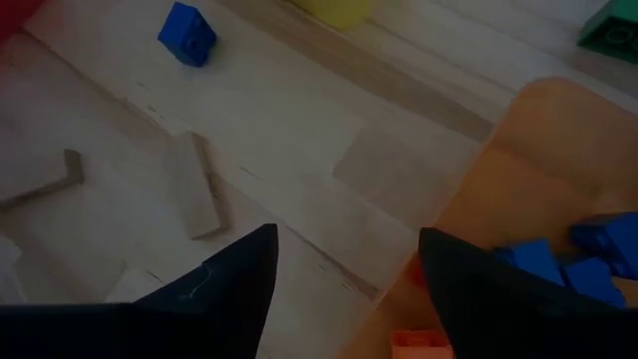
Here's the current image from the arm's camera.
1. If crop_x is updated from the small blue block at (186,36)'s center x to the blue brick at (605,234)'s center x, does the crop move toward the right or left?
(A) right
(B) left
A
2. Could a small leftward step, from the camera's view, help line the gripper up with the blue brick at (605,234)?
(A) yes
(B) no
B
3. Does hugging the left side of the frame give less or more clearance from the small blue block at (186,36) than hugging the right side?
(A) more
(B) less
B
